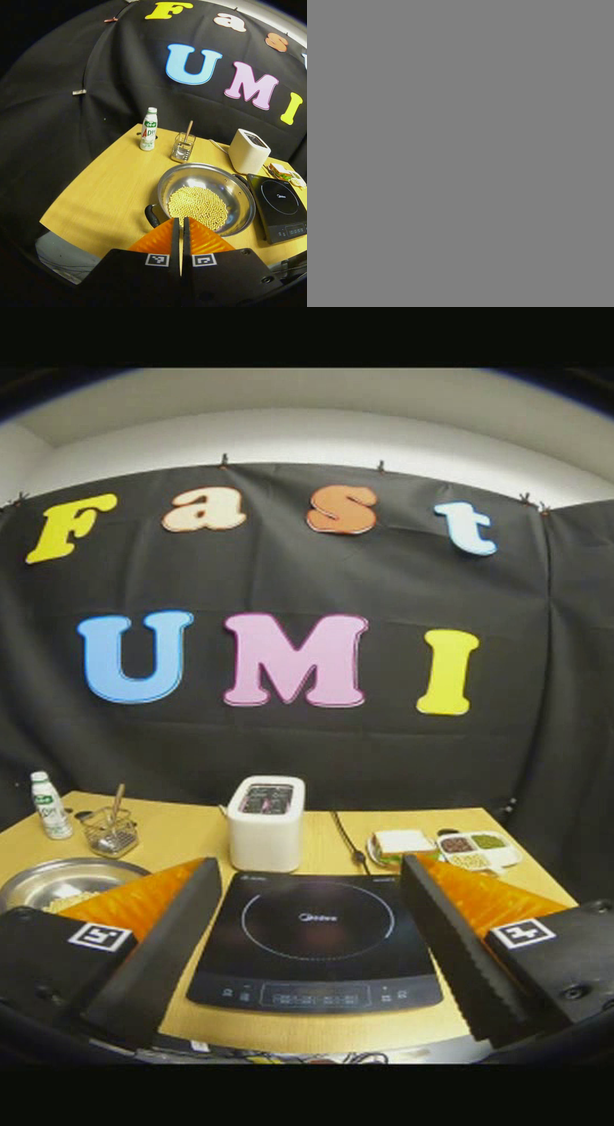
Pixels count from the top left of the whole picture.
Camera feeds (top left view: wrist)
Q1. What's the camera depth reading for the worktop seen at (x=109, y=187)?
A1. Estimated at 38.5 cm.

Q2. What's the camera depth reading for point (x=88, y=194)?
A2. Estimated at 34.6 cm.

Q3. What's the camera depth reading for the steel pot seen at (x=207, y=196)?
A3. Estimated at 37.3 cm.

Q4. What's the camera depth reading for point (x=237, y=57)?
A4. Estimated at 53.6 cm.

